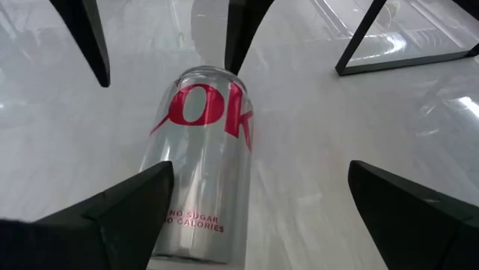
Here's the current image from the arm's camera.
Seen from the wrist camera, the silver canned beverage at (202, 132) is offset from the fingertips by 28 millimeters to the left.
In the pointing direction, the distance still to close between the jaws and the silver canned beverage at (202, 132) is 16 millimeters.
